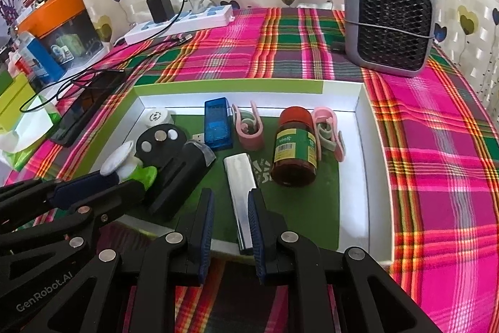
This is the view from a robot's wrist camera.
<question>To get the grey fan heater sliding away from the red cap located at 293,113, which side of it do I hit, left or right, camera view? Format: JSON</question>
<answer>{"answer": "left"}</answer>
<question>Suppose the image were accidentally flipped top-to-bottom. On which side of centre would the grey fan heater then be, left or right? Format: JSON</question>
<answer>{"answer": "right"}</answer>
